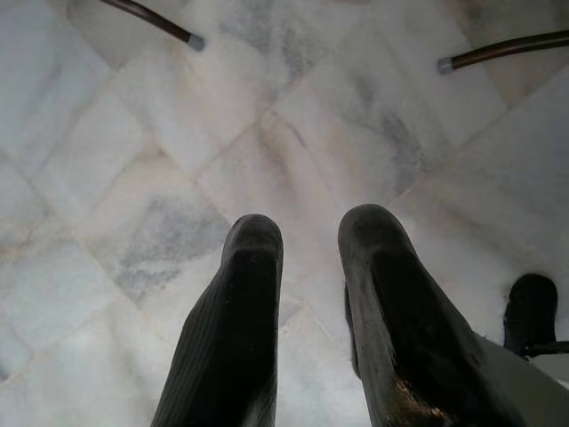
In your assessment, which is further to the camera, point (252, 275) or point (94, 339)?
point (94, 339)

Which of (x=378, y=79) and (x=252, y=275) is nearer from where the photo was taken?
(x=252, y=275)

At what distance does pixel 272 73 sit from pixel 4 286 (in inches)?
27.32

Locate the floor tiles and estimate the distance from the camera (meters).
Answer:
[134, 133], 0.710 meters

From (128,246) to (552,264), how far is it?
765 mm

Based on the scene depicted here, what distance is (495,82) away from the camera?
62.8cm

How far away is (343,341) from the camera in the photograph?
2.098 ft

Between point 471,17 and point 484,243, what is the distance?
401 millimetres

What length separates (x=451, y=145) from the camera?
633mm

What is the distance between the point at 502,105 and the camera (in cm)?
62.5

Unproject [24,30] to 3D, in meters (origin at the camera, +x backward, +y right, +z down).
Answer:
(-0.785, -0.576, -0.403)

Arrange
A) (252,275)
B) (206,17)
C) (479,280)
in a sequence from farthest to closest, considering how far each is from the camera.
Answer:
(206,17)
(479,280)
(252,275)

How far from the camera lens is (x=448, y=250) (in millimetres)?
628

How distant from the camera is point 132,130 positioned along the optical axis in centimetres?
71.1

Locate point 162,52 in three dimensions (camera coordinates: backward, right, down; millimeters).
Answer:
(-707, -247, -321)

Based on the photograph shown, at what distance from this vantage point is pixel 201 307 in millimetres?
66

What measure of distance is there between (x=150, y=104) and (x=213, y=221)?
0.868 ft

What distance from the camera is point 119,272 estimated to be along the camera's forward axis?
0.704 meters
